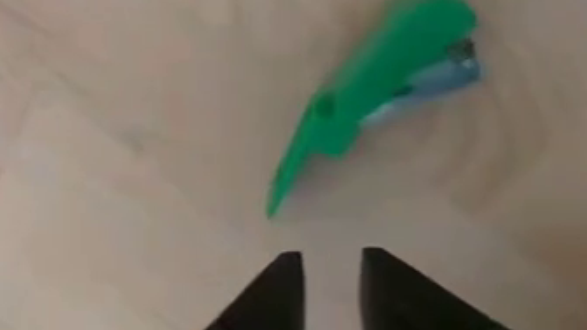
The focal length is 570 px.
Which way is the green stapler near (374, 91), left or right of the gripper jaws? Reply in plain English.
To grasp the green stapler near (374, 91), the jaws have to slide right.
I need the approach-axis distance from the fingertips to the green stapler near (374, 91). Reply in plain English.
Only counting the approach direction, the green stapler near (374, 91) is forward of the fingertip plane by 46mm.
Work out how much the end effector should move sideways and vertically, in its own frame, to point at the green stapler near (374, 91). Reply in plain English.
To line the gripper up with the green stapler near (374, 91) in its own frame, it should move 15mm right and 25mm up.
